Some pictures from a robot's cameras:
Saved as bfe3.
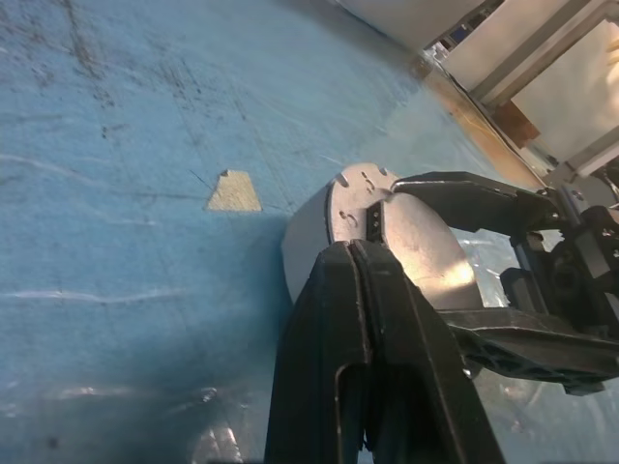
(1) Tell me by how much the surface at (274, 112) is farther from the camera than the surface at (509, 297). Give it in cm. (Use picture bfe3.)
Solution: 6.1 centimeters.
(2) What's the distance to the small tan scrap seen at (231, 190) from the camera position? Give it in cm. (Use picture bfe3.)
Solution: 16.8 centimeters.
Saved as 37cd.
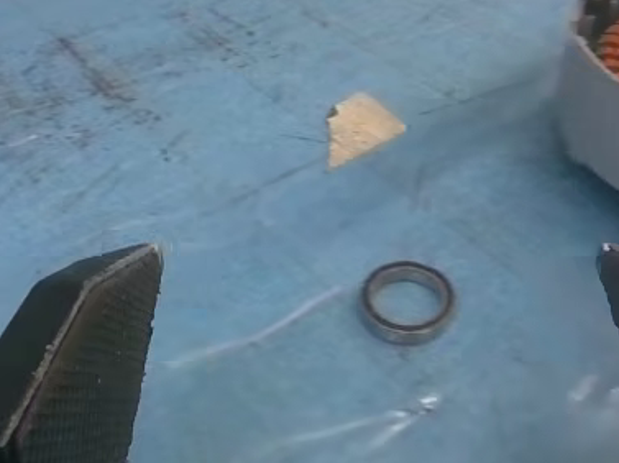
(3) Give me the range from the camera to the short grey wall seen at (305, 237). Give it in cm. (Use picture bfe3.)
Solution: 13.5 centimeters.
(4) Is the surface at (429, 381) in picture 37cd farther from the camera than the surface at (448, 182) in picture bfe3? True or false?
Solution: False.
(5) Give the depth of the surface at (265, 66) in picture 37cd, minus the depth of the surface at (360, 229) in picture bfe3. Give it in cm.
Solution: 8.3 centimeters.
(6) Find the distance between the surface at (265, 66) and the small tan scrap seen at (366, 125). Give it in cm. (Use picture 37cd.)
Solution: 4.8 centimeters.
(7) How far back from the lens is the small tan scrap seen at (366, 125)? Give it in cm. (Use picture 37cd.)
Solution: 18.8 centimeters.
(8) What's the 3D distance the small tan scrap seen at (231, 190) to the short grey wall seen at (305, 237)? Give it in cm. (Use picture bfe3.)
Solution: 5.0 centimeters.
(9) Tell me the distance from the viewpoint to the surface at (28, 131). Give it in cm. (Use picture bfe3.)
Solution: 12.1 centimeters.
